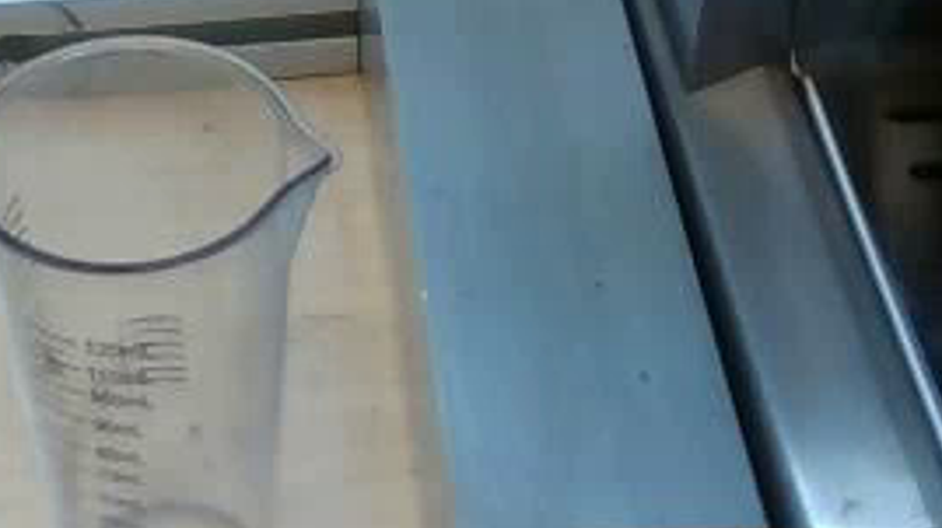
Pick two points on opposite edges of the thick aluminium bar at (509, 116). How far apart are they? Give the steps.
Physical size ≈ 5.3 cm
Opposite edges: (382, 133), (650, 99)
Size in the image = √((650 − 382)² + (133 − 99)²) = 270 px
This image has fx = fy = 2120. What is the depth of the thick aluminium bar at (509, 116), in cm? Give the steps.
Distance = focal length × physical size ÷ size in the image = 2120 × 5.3 ÷ 270 = 41.6 cm
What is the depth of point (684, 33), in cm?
41.8
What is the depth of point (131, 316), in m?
0.32
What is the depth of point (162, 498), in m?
0.35
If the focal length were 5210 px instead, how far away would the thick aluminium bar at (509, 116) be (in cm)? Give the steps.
Distance = focal length × physical size ÷ size in the image = 5210 × 5.3 ÷ 270 = 102.3 cm
